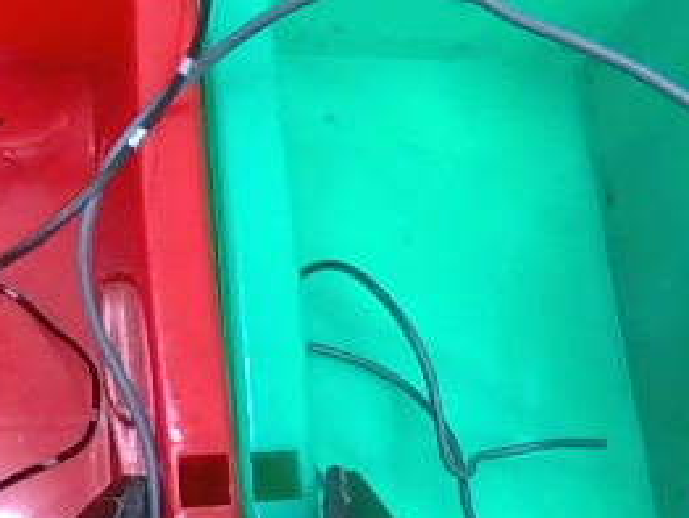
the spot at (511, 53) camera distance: 0.264 m.
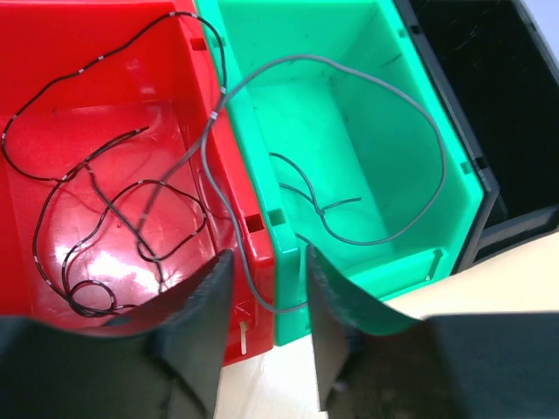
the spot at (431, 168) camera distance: 0.197 m.
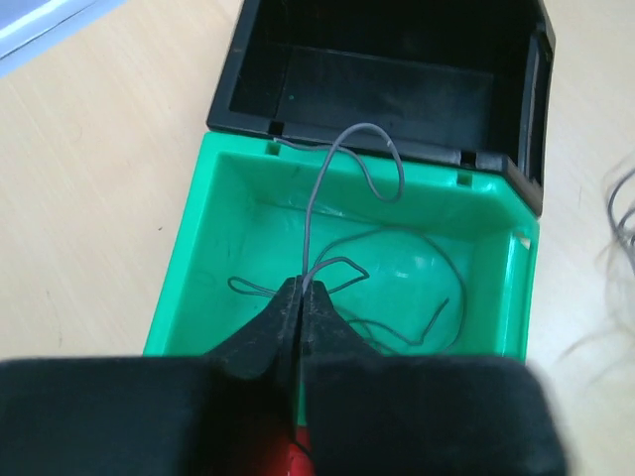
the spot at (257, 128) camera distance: 0.181 m.
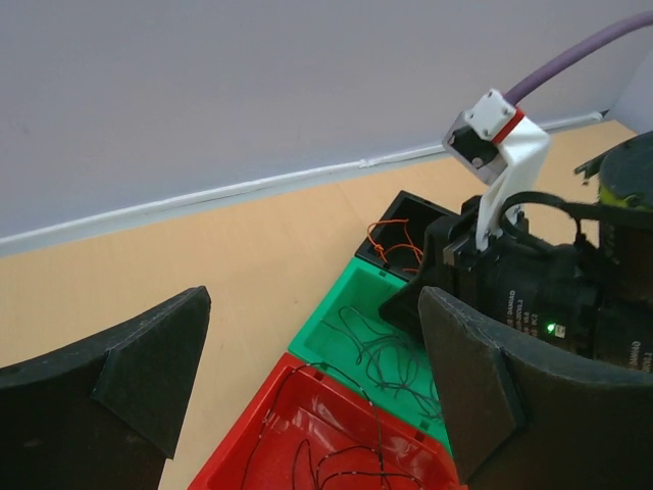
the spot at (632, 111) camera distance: 0.770 m.
